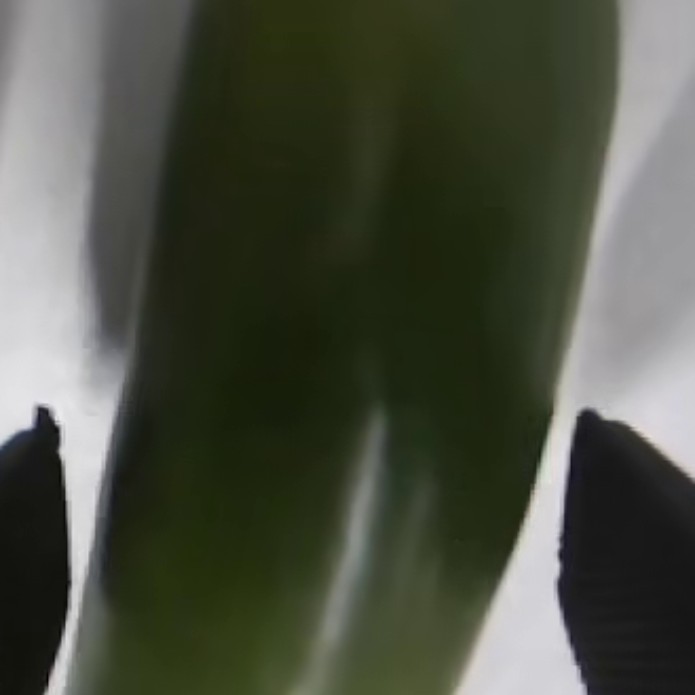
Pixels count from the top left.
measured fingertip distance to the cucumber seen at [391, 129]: 0.055 metres
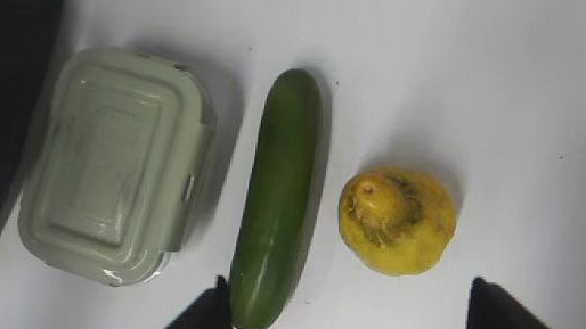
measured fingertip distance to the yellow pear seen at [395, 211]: 0.188 metres
